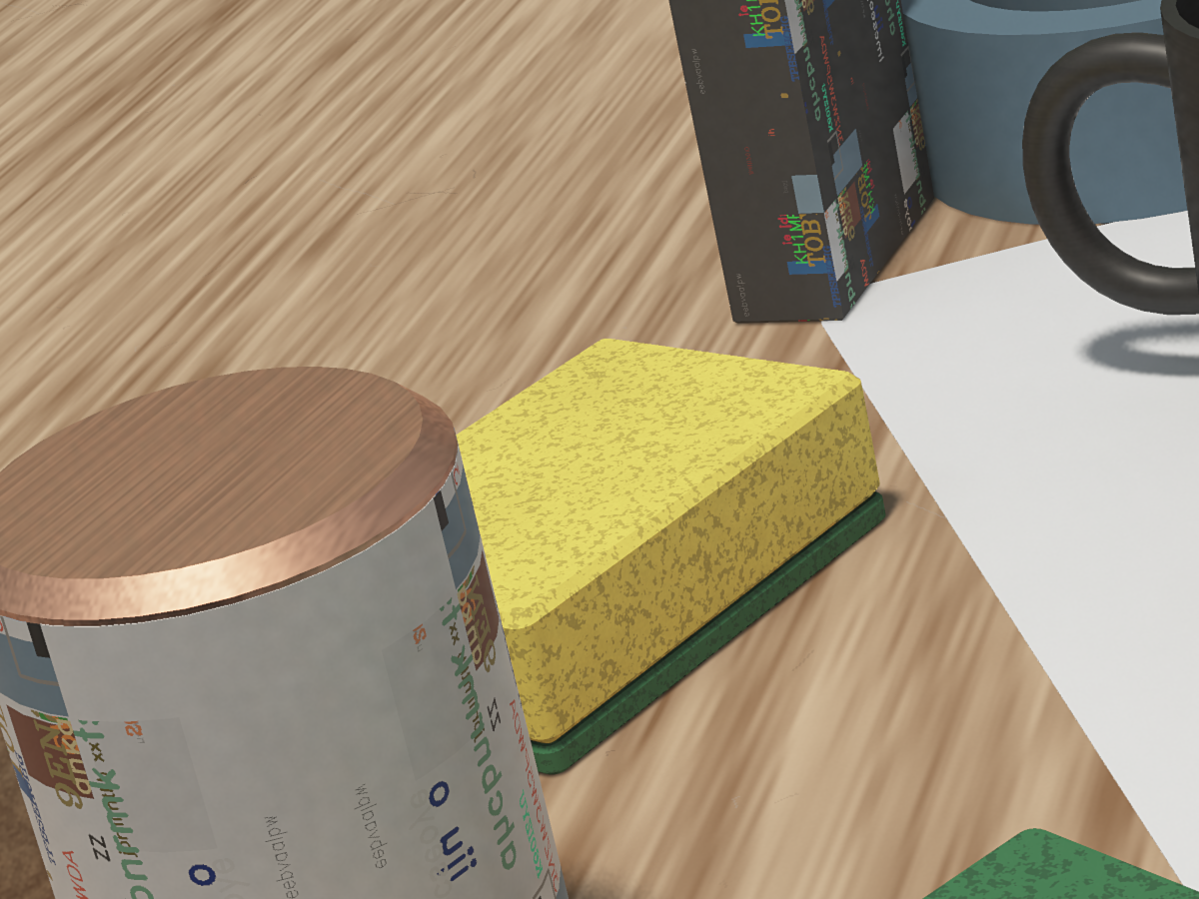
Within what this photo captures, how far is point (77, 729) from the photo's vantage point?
44.1cm

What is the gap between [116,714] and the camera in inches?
17.17

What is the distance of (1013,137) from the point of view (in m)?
0.766

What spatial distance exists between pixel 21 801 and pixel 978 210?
32.6 cm

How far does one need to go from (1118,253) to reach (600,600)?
155 mm

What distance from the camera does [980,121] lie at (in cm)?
77.0

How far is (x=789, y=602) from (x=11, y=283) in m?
0.336

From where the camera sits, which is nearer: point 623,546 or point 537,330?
point 623,546

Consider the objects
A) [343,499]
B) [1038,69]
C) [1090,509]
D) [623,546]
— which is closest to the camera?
[343,499]

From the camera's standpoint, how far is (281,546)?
431mm

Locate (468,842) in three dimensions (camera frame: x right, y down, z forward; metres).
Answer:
(-0.019, 0.056, 0.458)

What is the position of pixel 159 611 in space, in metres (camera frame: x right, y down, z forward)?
(-0.058, 0.021, 0.428)

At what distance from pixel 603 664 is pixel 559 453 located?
0.058 meters

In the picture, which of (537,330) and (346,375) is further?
(537,330)

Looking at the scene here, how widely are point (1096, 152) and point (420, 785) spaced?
1.177 feet

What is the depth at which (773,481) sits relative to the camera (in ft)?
2.026

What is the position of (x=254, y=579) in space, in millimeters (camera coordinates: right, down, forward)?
(-46, 17, 429)

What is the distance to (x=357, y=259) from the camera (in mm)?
847

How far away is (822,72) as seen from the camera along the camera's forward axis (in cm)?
73.2

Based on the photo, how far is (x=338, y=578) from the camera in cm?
43.3

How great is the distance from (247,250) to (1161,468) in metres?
0.313

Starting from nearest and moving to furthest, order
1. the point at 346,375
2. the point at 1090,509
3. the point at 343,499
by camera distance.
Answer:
the point at 343,499 < the point at 346,375 < the point at 1090,509
